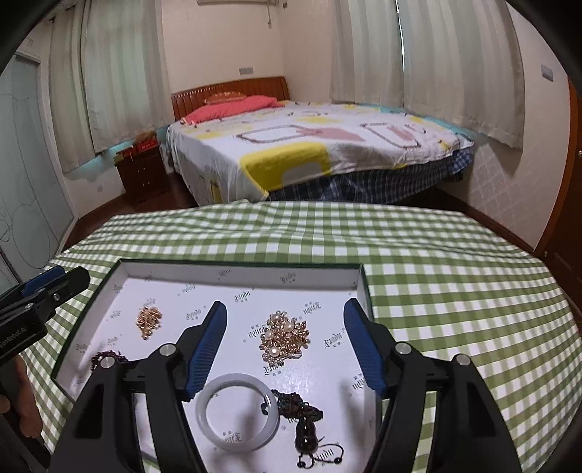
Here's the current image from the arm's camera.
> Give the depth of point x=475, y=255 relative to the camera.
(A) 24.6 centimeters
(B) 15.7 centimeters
A
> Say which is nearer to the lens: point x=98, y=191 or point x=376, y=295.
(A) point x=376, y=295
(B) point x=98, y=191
A
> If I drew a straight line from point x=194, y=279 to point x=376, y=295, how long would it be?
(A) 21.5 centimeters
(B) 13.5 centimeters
A
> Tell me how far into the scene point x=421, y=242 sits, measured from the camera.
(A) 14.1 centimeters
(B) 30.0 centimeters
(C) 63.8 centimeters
B
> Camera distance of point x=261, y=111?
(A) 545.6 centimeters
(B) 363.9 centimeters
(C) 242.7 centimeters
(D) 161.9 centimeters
D
